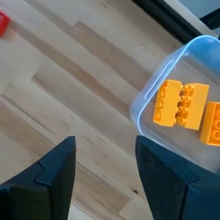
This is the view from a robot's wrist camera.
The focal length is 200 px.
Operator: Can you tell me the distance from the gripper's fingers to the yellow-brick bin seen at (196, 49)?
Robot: 234 mm.
